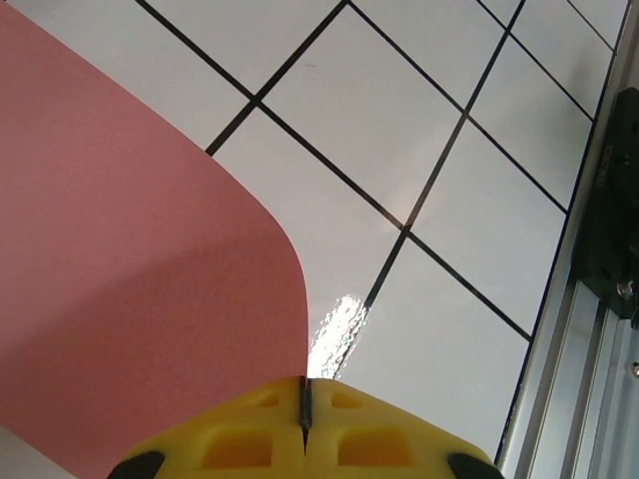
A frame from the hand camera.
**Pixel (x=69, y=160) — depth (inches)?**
Roughly 6.2 in.

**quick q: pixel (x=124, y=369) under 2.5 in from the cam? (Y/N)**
N.

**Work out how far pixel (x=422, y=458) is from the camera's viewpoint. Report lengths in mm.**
About 63 mm from the camera.

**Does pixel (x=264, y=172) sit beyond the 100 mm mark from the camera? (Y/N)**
Y.

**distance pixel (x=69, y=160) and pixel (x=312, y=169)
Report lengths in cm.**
Roughly 10.8 cm.

